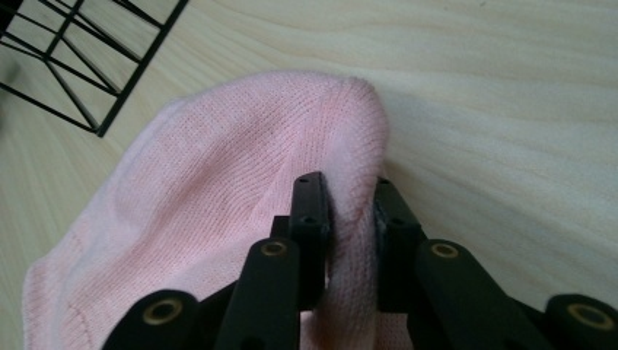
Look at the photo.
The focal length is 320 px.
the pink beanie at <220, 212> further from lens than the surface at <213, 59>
No
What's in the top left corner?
Part of a black wire rack or basket
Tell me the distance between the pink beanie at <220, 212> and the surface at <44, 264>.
5.6 inches
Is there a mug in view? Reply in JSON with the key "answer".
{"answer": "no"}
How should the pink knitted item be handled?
Hold it firmly but gently, and lift it without snagging or stretching the knit.
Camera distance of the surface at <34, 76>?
13.7 inches
